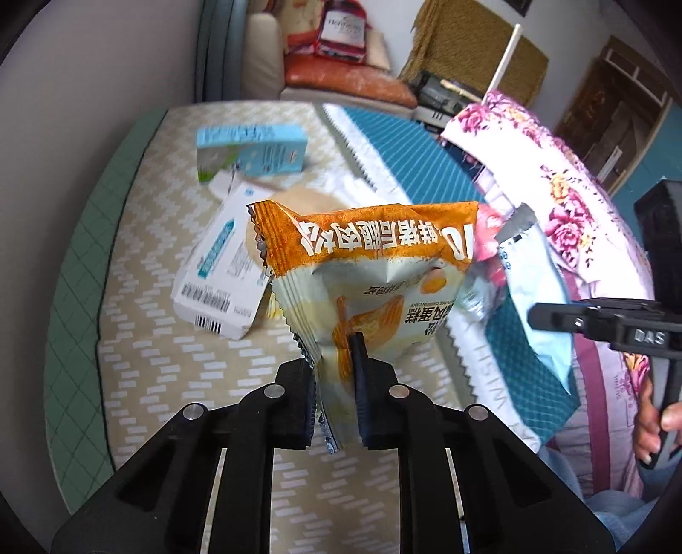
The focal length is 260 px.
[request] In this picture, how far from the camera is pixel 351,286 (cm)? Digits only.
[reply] 9.7
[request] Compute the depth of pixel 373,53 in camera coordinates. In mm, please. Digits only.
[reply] 1080
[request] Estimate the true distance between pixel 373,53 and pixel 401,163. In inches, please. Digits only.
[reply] 51.8
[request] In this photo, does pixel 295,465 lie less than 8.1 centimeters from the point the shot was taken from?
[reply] no
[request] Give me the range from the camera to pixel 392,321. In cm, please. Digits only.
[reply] 12.9
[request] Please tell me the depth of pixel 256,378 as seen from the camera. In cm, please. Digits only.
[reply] 16.7
